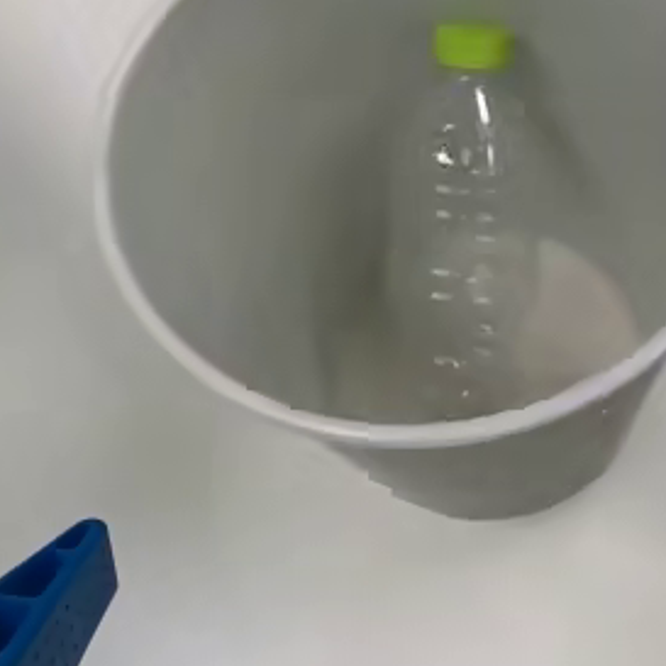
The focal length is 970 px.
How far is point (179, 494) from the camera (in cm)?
48.0
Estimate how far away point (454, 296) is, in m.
0.41
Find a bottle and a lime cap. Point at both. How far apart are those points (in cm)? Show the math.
Bottle: pixel (462, 250), depth ~ 40.1 cm
Lime cap: pixel (447, 45), depth ~ 37.3 cm
Difference across the image ~ 7.9 cm
Depth difference = 40.1 - 37.3 = 2.8 cm
Distance = sqrt(difference across the image**2 + depth difference**2) = sqrt(7.9**2 + 2.8**2) = 8.4 cm
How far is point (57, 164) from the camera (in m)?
0.58
